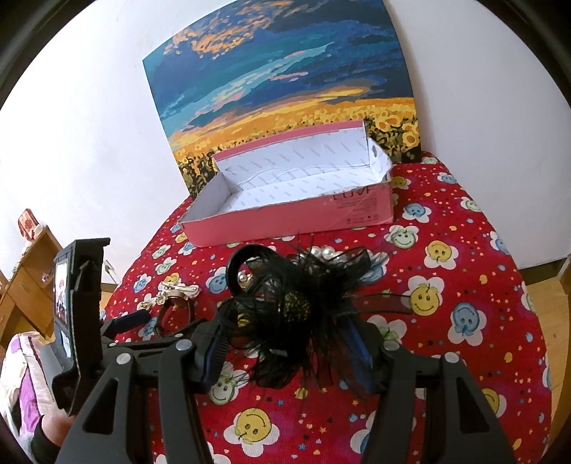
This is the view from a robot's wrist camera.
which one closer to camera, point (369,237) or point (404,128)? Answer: point (369,237)
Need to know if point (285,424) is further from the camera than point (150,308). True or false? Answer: false
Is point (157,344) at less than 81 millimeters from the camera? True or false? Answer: false
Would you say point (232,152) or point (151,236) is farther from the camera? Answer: point (151,236)
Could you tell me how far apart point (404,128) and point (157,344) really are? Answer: 434 millimeters
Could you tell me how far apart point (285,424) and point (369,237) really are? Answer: 192 millimeters
